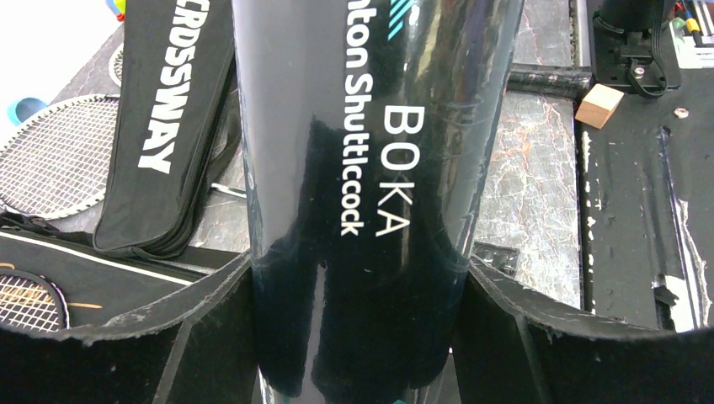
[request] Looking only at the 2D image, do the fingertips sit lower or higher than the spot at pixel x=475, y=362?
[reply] The fingertips are higher in the 2D image.
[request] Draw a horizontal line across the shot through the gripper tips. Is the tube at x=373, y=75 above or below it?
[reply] In the shot, the tube at x=373, y=75 is above the gripper tips.
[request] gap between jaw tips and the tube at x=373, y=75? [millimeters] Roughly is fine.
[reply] The tube at x=373, y=75 lies roughly 92 millimeters from the fingertips.
